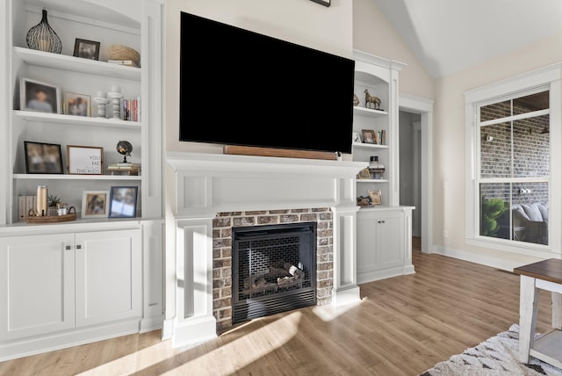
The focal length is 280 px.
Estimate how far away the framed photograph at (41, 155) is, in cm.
215.6
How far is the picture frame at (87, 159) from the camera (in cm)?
229.9
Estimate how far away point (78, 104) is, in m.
2.283
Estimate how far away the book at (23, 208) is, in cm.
208.0
